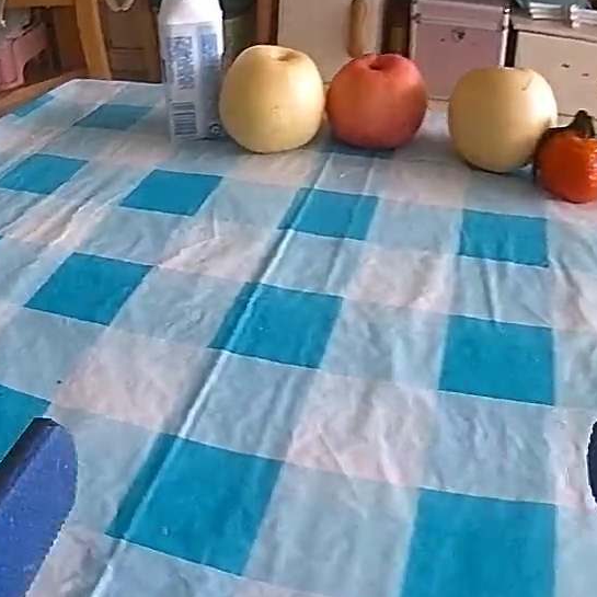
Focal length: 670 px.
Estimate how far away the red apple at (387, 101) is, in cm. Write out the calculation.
True size ≈ 7.4 cm
Edge pixels: (326, 101), (426, 101)
Apparent size = 426 − 326 = 100 px
Distance from the camera = focal length × true size / apparent size = 670 × 7.4 / 100 = 49.6 cm
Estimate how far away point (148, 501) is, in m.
0.241
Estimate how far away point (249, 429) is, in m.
0.276
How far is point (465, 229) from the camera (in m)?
0.415
